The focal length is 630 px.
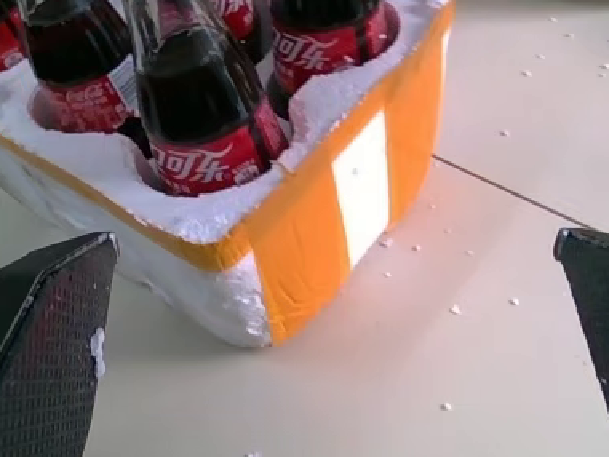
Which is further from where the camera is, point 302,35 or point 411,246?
point 411,246

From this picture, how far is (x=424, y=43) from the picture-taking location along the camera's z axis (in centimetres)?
26.9

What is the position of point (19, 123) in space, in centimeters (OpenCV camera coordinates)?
(-12.8, -4.7, 27.2)

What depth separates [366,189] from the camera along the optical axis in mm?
284

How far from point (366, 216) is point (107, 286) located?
0.686ft

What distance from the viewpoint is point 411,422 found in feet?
0.899

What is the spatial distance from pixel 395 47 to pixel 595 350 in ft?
0.631

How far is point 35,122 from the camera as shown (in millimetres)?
273

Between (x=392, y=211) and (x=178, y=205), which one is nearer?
(x=178, y=205)

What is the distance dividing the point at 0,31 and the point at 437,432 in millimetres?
277

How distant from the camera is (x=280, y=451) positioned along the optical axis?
0.893ft

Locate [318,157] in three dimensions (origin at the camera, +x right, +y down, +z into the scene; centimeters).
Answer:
(0.5, -2.7, 23.6)

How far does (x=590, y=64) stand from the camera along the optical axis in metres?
0.399

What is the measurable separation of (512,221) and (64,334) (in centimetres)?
29.2

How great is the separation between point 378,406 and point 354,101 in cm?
13.2

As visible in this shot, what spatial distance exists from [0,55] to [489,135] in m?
0.270

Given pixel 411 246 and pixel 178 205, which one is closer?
pixel 178 205

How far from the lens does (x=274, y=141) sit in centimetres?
24.1

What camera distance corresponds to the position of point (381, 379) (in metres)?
0.288

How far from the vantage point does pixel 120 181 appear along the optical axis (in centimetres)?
23.8

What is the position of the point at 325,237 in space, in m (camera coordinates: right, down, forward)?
(0.008, 0.004, 0.270)
